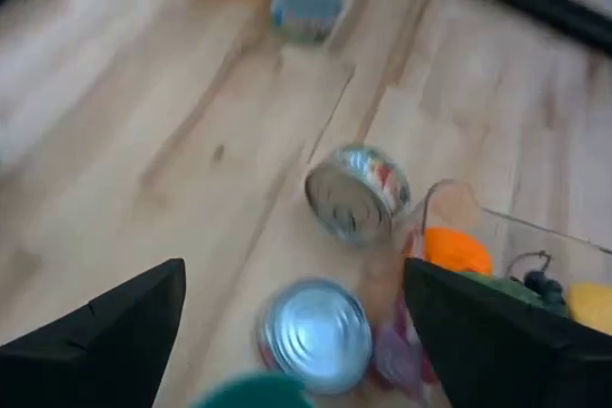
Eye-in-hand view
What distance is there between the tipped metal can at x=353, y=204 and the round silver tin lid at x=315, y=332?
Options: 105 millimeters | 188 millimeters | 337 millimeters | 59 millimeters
105 millimeters
